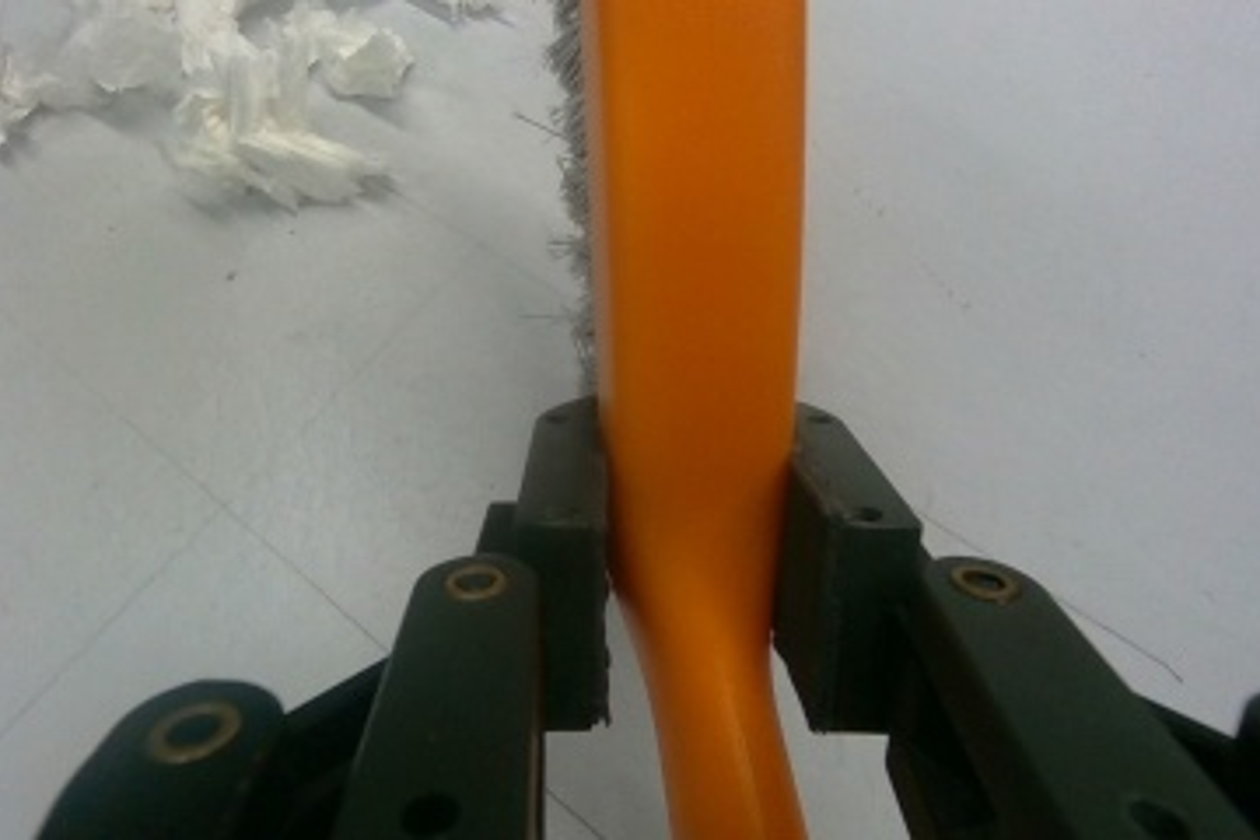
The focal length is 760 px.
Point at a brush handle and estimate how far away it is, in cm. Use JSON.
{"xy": [694, 64], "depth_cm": 7.8}
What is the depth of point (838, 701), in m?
0.079
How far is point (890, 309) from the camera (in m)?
0.192
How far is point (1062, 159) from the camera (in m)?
0.210
